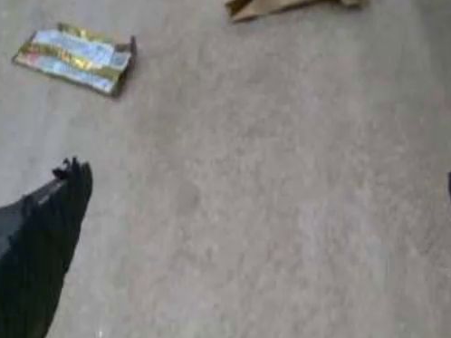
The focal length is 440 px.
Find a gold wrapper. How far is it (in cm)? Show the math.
Position in the image: (75, 59)
Opposite edges: (66, 79), (83, 29)
Size in the image = sqrt((83 - 66)^2 + (79 - 29)^2) = 53 px
Physical size ≈ 7.6 cm
Distance from the camera = focal length * physical size / size in the image = 440 * 7.6 / 53 = 63.1 cm
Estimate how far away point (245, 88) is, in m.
0.525
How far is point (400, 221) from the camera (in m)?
0.397
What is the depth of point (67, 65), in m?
0.601
